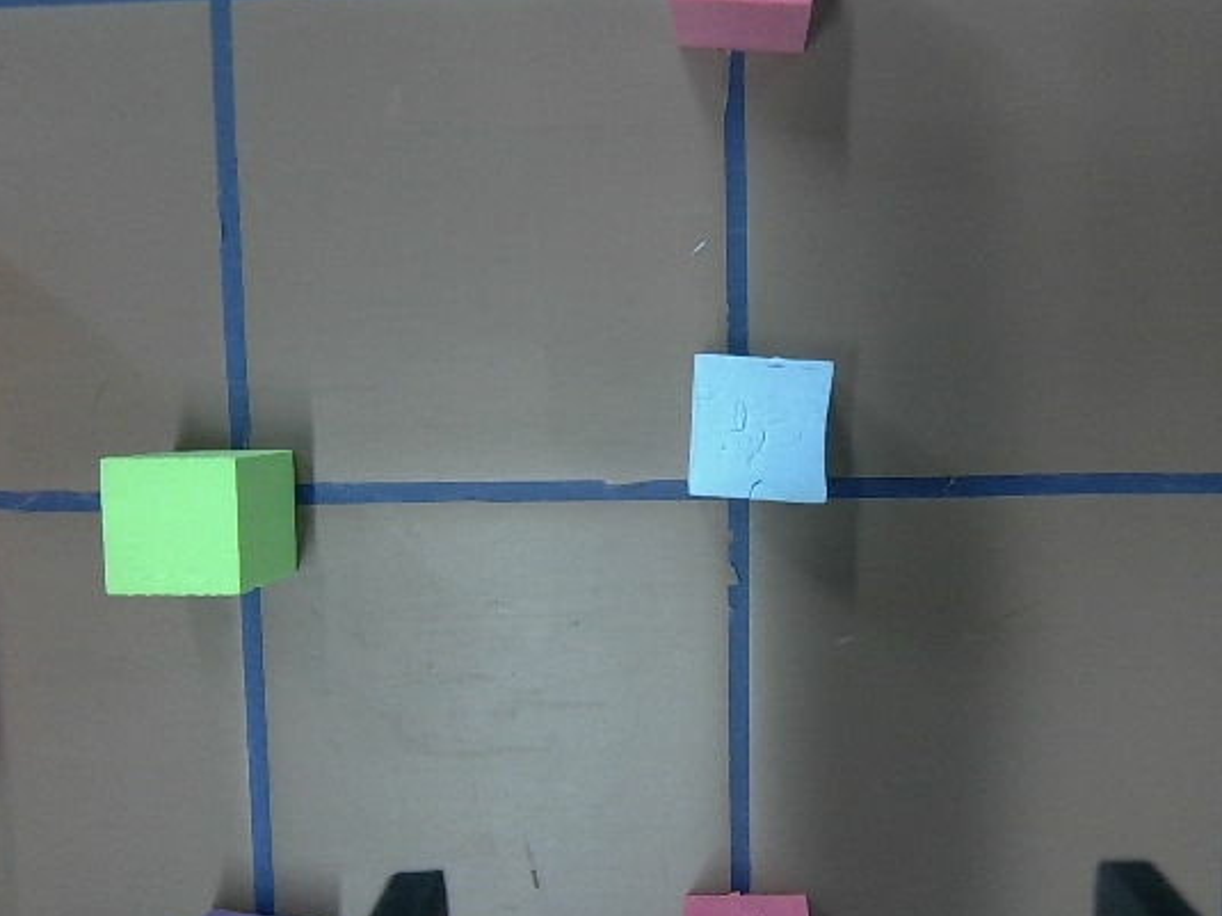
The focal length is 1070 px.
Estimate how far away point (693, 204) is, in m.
0.491
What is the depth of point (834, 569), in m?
0.510
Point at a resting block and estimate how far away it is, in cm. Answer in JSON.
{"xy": [197, 521], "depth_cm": 45.2}
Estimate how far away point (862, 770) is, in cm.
52.1
